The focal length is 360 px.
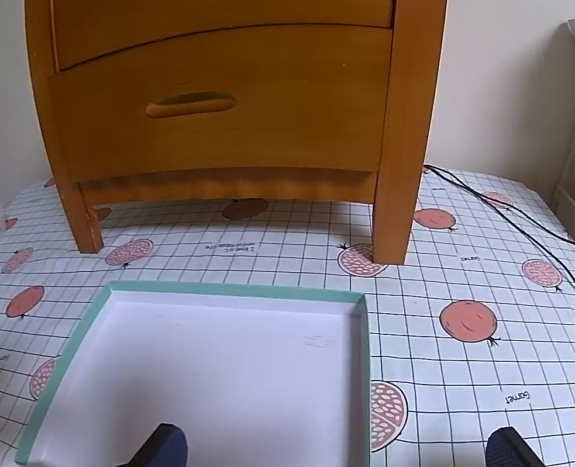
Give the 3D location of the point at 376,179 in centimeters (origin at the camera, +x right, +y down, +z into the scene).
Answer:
(9.3, -6.0, 37.8)

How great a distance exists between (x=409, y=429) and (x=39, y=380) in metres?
0.382

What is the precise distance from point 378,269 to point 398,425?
21.0 cm

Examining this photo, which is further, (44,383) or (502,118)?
(502,118)

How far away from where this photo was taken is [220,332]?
0.346 m

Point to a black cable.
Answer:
[548, 233]

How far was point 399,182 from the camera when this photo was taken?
0.370 meters

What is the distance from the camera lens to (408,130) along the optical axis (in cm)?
33.6

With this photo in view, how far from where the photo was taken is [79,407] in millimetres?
272

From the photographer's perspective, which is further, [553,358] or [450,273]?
[450,273]

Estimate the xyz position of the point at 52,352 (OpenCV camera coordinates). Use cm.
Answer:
(-27.6, 11.5, 33.6)

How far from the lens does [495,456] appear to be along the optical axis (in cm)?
8.0

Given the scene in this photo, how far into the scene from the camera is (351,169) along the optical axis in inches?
14.41

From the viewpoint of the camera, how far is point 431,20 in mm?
277

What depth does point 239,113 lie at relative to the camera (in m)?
0.349

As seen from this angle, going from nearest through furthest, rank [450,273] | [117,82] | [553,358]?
[553,358], [117,82], [450,273]

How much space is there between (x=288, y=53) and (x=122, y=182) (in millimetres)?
253

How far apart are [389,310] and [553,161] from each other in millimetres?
621
